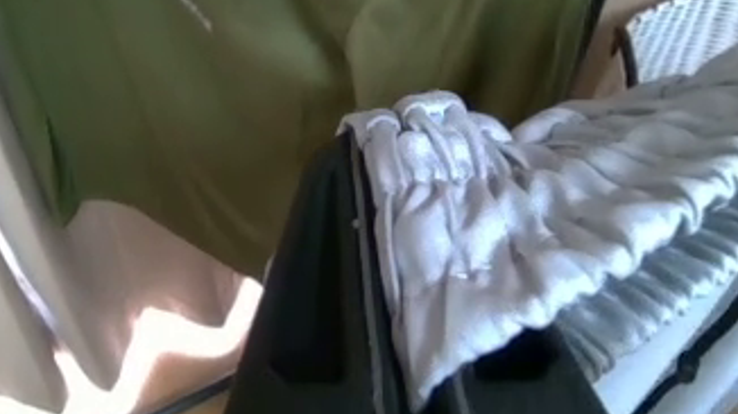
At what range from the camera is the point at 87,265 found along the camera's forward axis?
2.769 feet

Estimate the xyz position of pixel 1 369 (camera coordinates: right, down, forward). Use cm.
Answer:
(-46.0, 20.2, 90.4)

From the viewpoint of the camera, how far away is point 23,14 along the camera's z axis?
0.550m

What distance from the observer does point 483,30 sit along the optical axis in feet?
1.121

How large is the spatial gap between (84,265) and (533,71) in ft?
2.120

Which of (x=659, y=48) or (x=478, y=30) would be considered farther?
(x=659, y=48)

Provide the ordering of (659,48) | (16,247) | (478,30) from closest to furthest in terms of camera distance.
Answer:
(478,30) < (16,247) < (659,48)

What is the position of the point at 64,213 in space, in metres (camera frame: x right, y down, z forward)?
(-0.310, 0.006, 0.737)

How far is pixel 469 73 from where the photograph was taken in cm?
35.9

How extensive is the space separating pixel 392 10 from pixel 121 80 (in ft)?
0.936

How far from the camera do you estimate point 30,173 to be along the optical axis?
0.681 m

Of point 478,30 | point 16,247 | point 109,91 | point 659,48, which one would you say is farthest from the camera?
point 659,48

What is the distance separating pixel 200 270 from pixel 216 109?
50.8 cm

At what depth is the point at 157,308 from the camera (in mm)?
1033

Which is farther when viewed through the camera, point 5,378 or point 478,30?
point 5,378

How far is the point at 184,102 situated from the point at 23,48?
159 mm

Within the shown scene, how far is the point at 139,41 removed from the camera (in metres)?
0.510

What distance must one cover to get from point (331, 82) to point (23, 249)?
0.474 metres

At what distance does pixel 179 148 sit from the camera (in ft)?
1.896

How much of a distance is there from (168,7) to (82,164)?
0.894 ft

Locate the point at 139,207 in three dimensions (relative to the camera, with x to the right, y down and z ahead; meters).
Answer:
(-0.226, -0.001, 0.716)

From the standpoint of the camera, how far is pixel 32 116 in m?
0.632
